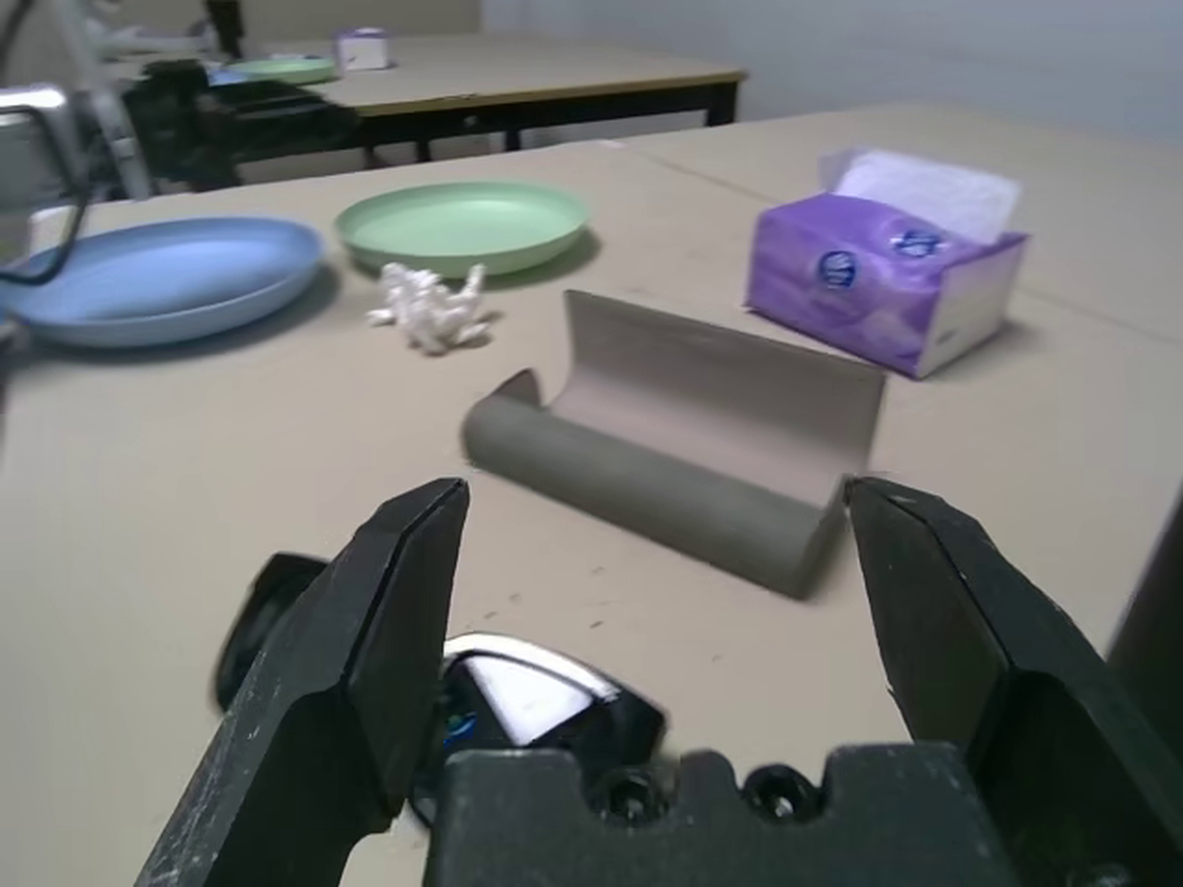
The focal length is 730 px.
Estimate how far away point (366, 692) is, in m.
0.080
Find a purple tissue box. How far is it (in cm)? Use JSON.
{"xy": [853, 272], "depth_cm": 37.9}
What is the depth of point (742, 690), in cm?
21.5
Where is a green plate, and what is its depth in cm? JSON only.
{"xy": [503, 226], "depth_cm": 57.0}
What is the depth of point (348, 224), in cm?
53.2
